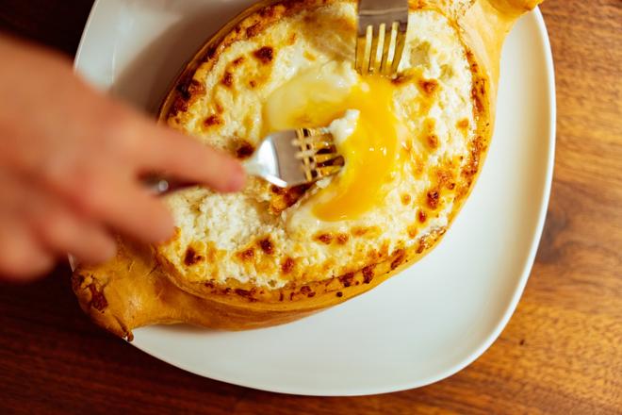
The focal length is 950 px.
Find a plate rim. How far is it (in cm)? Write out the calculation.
Location: (525, 268)
Edge pixels: (159, 358), (551, 185)
Size in the image = √((551 - 159)² + (358 - 185)²) = 428 px
Actual size ≈ 23.5 cm
Distance from the camera = focal length × actual size / size in the image = 950 × 23.5 / 428 = 52.2 cm
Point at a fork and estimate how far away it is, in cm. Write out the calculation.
Location: (282, 160)
Edge pixels: (146, 185), (336, 151)
Size in the image = √((336 - 146)² + (185 - 151)²) = 193 px
Actual size ≈ 9.1 cm
Distance from the camera = focal length × actual size / size in the image = 950 × 9.1 / 193 = 44.8 cm
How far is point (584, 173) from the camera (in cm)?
54.5
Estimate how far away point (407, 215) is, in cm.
46.5
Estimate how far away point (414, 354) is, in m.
0.522
